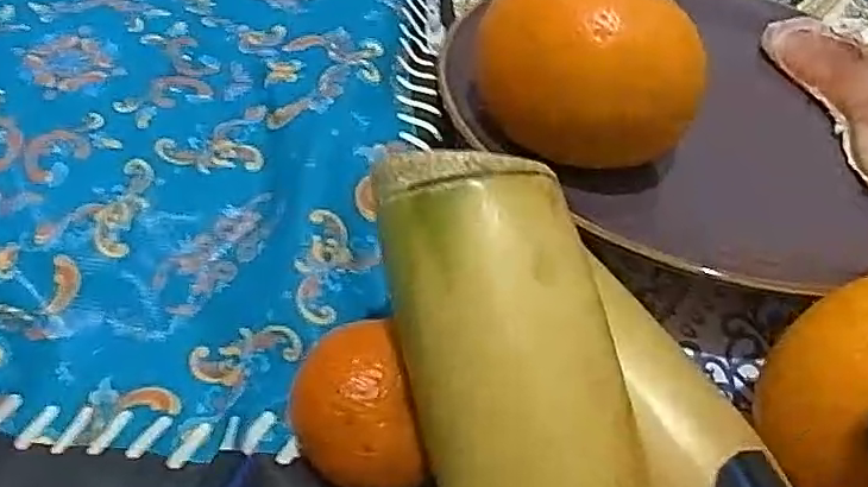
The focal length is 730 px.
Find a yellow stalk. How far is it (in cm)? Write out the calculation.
Position in the image: (535, 441)
Edges: (430, 470), (634, 414)
Apparent size = √((634 − 430)² + (470 − 414)²) = 212 px
Real size ≈ 3.6 cm
Depth = focal length × real size / apparent size = 730 × 3.6 / 212 = 12.4 cm
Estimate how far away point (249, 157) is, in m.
0.201
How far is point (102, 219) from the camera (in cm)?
17.6
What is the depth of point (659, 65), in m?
0.188
